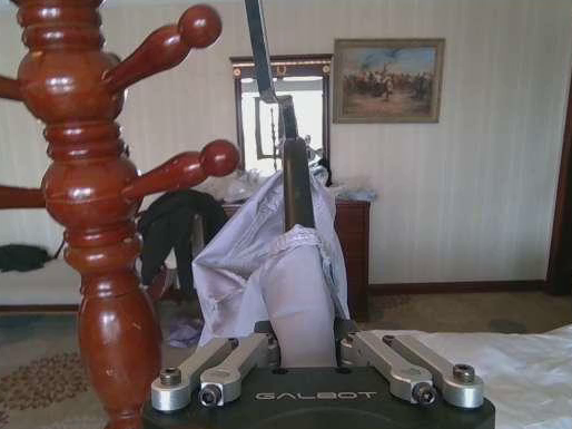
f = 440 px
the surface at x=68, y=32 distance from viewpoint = 0.35 metres.
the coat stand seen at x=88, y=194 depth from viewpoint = 0.38 metres.
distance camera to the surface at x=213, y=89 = 3.39 metres.
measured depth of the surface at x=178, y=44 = 0.32 metres.
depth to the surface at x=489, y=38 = 3.32 metres.
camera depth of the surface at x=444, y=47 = 3.33 metres.
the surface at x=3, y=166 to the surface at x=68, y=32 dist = 3.78 metres.
